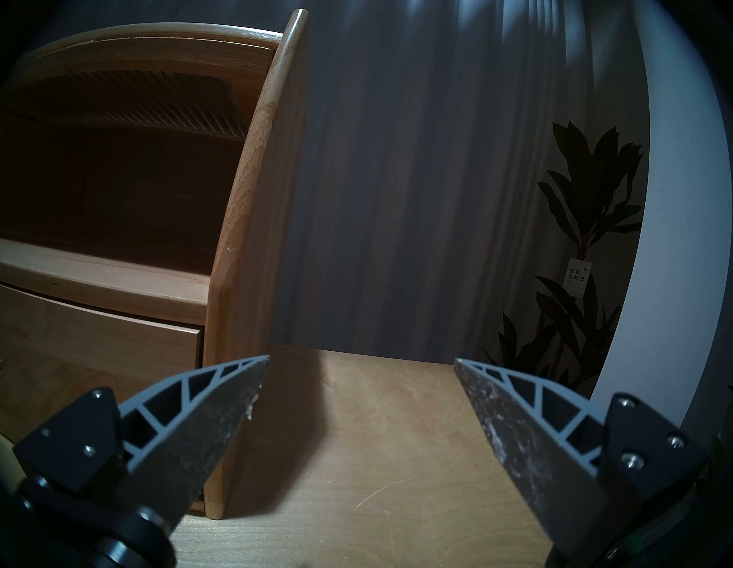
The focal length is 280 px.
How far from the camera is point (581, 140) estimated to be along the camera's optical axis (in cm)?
79.5

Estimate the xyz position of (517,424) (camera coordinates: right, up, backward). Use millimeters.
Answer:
(41, -38, -68)

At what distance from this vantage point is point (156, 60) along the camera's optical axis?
158mm

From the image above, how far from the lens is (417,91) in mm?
978

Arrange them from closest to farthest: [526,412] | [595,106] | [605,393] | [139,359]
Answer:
[526,412] → [139,359] → [605,393] → [595,106]

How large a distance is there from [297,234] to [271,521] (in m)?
0.903

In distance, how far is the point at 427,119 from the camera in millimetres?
997

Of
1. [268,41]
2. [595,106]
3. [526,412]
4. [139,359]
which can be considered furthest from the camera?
[595,106]

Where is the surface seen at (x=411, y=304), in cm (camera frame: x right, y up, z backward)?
(19.4, -8.8, -110.7)

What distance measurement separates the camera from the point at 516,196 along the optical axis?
109.3cm

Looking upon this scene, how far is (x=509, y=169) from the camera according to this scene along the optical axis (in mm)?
1065

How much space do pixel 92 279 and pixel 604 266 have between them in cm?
147.3

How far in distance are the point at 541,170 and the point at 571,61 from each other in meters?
0.645

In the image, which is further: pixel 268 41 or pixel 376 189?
pixel 376 189

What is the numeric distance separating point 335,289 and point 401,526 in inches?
34.51

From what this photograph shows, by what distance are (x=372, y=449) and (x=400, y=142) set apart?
1.002 m

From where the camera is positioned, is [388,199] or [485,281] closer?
[388,199]

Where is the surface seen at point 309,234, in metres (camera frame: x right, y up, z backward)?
(-0.190, 0.175, -1.006)

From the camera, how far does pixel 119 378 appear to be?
0.143 meters

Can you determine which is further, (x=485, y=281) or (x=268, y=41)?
(x=485, y=281)

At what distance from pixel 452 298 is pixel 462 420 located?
0.788m

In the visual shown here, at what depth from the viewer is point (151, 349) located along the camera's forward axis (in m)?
0.144

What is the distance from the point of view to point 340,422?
331 millimetres
